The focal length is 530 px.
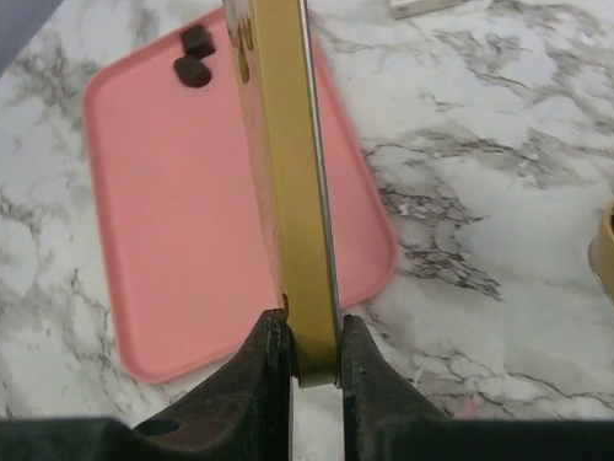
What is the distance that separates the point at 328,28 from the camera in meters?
0.459

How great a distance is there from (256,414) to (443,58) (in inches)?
15.15

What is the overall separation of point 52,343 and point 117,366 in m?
0.069

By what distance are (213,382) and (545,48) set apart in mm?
382

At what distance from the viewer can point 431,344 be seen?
335 millimetres

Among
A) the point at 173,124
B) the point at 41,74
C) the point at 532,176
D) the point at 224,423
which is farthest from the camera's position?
the point at 41,74

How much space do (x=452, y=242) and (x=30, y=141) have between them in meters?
0.418

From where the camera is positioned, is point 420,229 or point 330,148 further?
point 330,148

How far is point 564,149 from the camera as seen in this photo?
0.352m

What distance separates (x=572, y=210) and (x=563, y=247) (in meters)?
0.026

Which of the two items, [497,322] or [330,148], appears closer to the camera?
[497,322]

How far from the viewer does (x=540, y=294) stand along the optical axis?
0.324 metres

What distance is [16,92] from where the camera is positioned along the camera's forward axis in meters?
0.570

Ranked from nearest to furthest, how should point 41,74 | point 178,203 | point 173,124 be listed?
1. point 178,203
2. point 173,124
3. point 41,74

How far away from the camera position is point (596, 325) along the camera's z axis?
30.6 centimetres

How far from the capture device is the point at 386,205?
0.382 metres

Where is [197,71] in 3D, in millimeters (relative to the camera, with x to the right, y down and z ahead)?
(-93, -135, 471)

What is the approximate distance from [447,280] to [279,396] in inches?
10.51

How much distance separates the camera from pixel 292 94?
110 mm

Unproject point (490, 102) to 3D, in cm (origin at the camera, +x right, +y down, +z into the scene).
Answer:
(13.4, -9.3, 38.4)

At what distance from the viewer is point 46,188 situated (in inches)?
19.86

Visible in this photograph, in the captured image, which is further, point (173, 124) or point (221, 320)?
point (173, 124)

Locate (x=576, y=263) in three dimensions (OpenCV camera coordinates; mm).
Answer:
(169, 21, 323)
